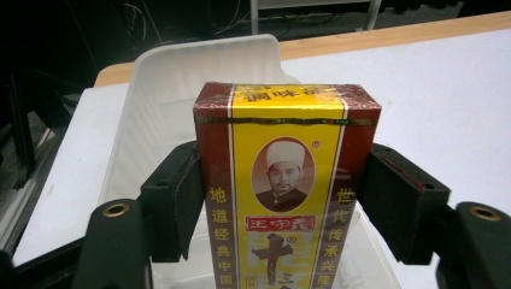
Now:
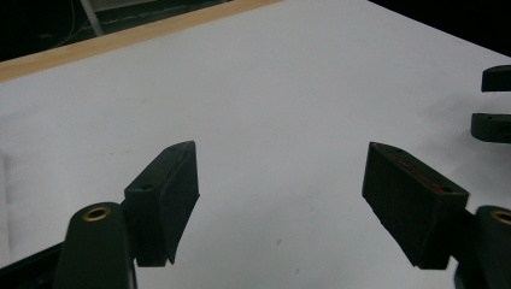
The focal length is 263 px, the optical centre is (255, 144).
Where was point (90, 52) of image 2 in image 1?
[320, 49]
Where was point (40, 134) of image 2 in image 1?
hidden
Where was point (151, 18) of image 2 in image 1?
[296, 20]
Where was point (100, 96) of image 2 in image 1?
hidden
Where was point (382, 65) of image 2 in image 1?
out of view
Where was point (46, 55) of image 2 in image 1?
[284, 46]
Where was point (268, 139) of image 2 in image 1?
out of view
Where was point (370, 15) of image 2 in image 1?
out of view
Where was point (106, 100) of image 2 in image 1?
hidden
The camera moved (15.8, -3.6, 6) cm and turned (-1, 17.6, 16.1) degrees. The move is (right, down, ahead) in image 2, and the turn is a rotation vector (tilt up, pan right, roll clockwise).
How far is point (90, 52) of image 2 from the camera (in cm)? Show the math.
Match in image 1: (320, 49)
Lens distortion: small
With the camera's turn undone = (320, 49) rotated by (1, -17.6, -16.1) degrees = (210, 42)
Shift in x = 210 − 90 = 120 px
Pixels from centre = 210 − 255 = -45 px
Depth = (focal length × move right − pixels from centre × move ahead) ÷ shift = (263 × 15.8 − (-45) × 6) ÷ 120 = (4155.4 − (-270)) ÷ 120 = 4425.4 ÷ 120 = 36.9 cm
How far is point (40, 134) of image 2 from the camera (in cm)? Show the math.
Match in image 1: hidden, so can't triangulate
Depth by eye ≈ 24.3 cm
